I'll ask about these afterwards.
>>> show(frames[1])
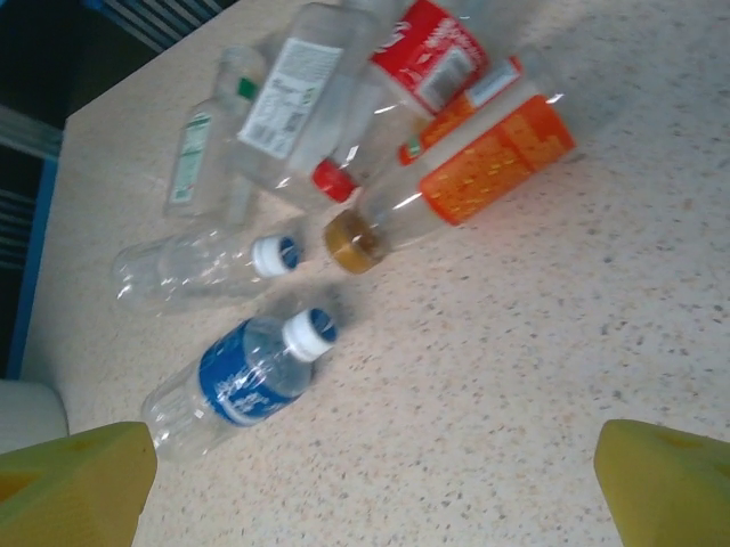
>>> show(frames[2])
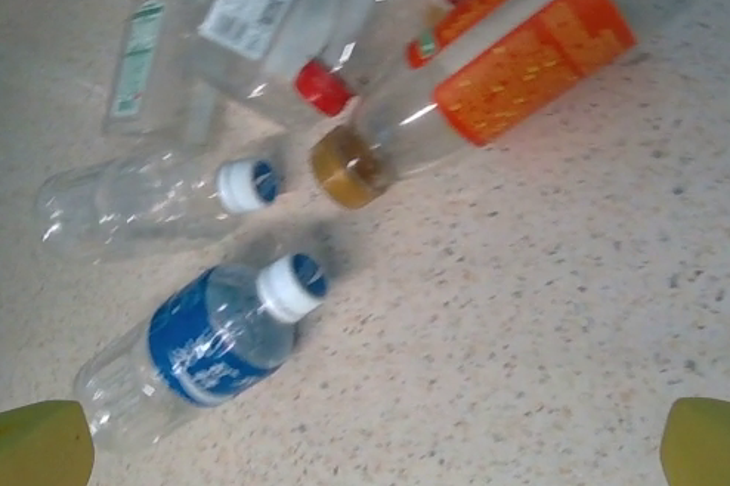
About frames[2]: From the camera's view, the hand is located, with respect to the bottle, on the right.
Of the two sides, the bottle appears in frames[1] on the left.
